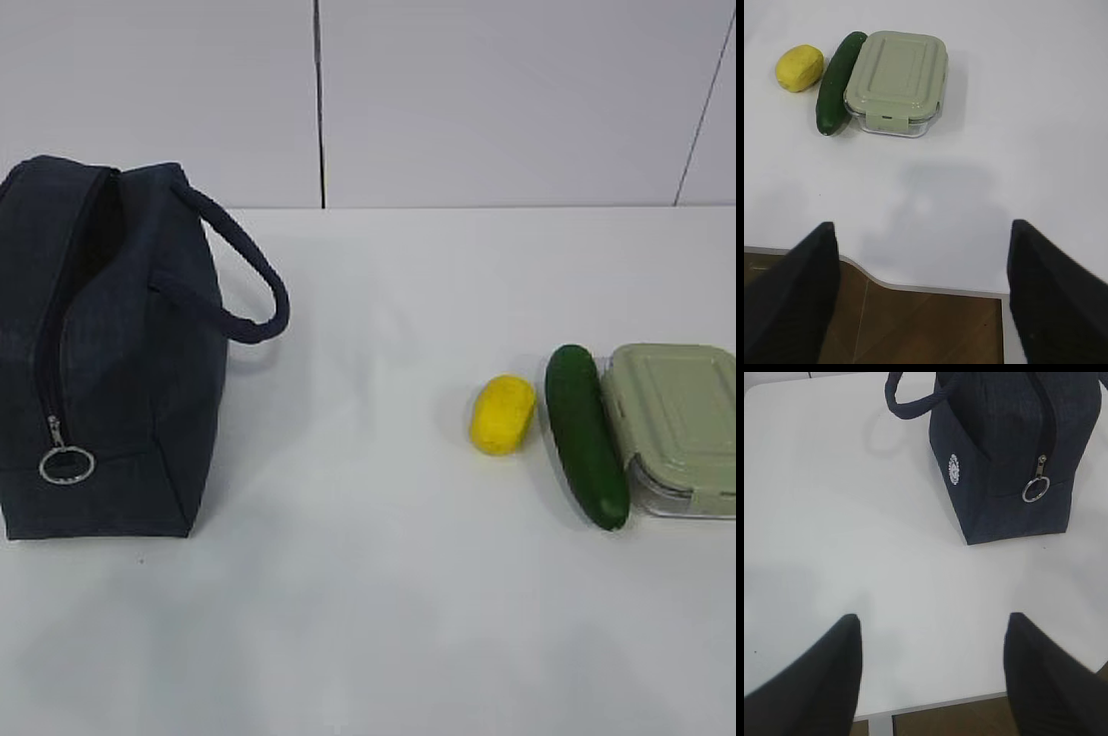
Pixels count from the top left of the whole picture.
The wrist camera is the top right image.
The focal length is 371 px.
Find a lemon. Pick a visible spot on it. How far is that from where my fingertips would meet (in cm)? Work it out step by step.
Where the fingertips would meet: pixel (921, 246), depth ≈ 12.1 cm
Lemon: pixel (799, 68), depth ≈ 45.3 cm
Forward = object depth - fingertip depth = 45.3 - 12.1 = 33.2 cm
Right of the fingertips ≈ -15.1 cm
Down from the fingertips ≈ -14.7 cm
Total distance = √(forward² + right² + down²) = √(33.2² + (-15.1)² + (-14.7)²) = 39.3 cm
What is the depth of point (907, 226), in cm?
37.6
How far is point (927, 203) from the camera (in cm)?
39.2
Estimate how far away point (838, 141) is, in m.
0.435
